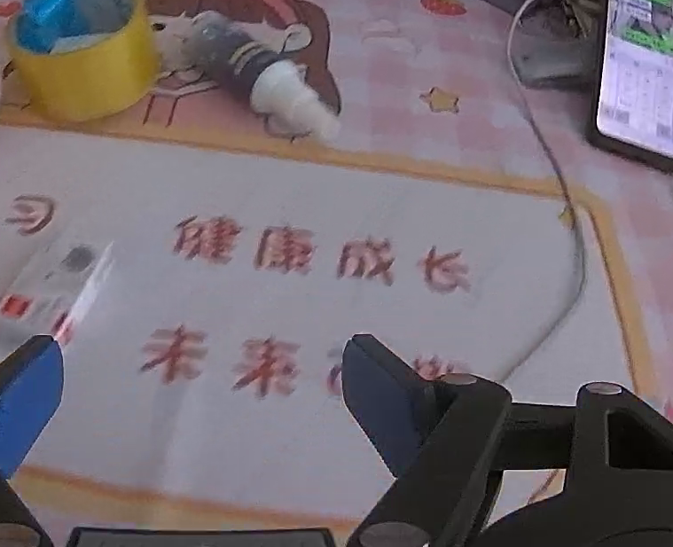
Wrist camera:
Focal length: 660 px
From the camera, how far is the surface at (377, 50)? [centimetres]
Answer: About 42.3 centimetres
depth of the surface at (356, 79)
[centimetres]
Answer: About 39.5 centimetres
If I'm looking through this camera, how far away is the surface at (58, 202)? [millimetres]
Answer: About 293 millimetres
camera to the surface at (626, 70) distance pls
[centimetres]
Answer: About 39.2 centimetres
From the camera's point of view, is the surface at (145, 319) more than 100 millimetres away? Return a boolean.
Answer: True
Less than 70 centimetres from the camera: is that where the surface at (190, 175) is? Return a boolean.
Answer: True
